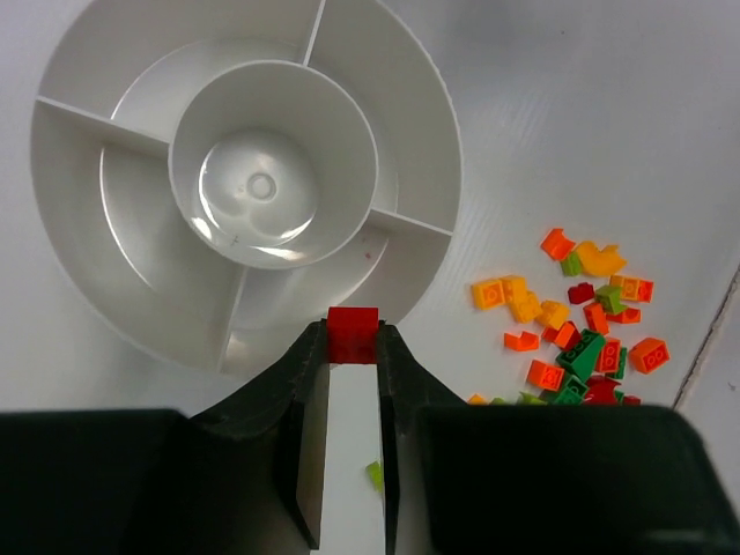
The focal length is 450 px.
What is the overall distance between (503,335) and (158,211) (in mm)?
219

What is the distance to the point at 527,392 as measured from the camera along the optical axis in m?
0.313

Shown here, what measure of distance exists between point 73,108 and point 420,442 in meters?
0.152

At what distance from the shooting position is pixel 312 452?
101 millimetres

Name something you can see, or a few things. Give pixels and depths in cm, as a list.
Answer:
- red brick (352, 328): 14.1 cm
- white dish (72, 237): 15.2 cm
- wedge (303, 291): 24.8 cm

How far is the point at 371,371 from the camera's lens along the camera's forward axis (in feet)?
0.906

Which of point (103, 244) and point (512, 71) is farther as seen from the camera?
point (512, 71)

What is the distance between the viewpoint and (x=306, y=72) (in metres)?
0.132

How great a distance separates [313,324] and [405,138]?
4.23 inches

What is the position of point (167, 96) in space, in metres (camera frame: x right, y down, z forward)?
(-0.094, -0.083, 0.205)

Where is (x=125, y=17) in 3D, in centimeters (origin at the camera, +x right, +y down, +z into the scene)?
(-8.1, -8.5, 14.6)

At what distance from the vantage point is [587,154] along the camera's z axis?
30.5 cm

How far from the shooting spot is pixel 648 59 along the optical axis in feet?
1.019

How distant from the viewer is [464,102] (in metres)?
0.274

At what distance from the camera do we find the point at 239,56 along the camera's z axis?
213 mm

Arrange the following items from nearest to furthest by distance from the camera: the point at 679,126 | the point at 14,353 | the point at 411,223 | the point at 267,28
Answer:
1. the point at 411,223
2. the point at 267,28
3. the point at 14,353
4. the point at 679,126

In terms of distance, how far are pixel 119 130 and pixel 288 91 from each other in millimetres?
58

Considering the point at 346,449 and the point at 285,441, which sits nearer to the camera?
the point at 285,441
